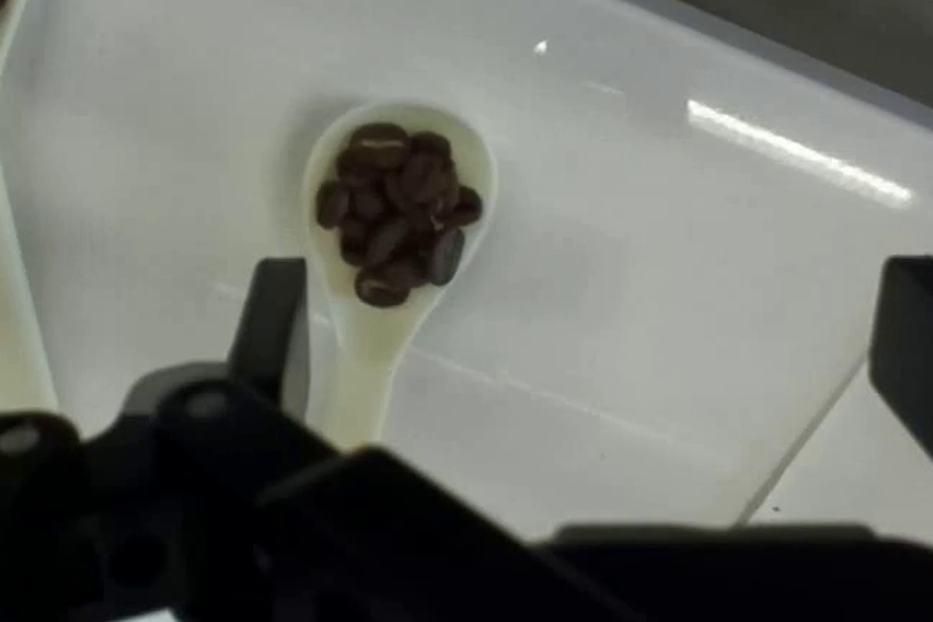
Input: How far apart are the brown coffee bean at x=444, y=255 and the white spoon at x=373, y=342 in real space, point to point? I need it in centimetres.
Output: approximately 2.9 centimeters
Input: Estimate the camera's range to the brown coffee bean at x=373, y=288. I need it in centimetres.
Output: approximately 20.8 centimeters
